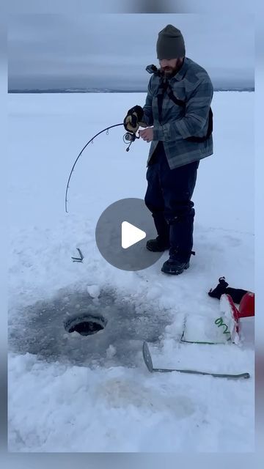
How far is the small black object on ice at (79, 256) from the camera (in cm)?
224.0
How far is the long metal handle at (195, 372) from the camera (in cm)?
164.7
